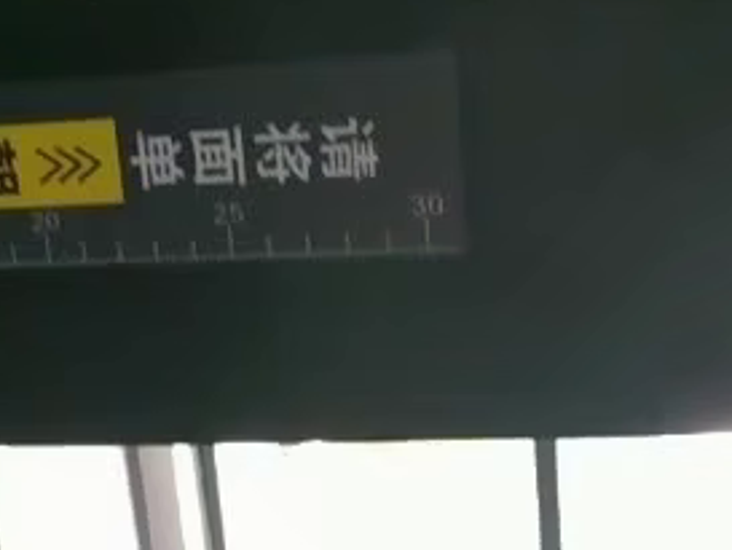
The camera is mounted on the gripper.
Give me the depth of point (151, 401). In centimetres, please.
27.4 centimetres

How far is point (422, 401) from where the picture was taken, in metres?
0.265 metres

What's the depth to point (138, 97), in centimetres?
25.3 centimetres

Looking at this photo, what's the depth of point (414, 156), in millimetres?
249 millimetres

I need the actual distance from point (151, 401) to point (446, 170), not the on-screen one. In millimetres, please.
89 millimetres

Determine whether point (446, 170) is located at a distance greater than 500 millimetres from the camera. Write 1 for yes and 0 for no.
0

